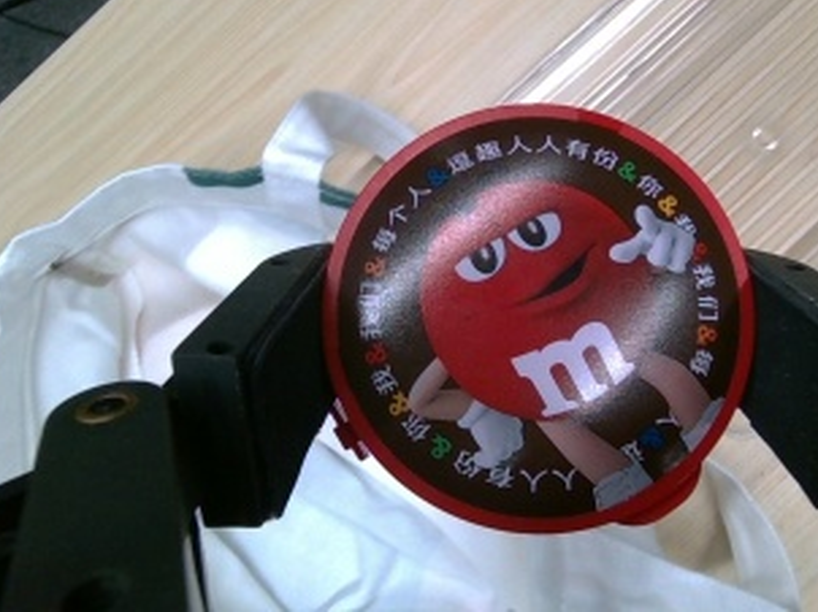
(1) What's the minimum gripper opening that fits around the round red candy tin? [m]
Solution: roughly 0.066 m
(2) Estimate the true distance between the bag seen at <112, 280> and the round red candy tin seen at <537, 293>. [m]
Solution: roughly 0.274 m
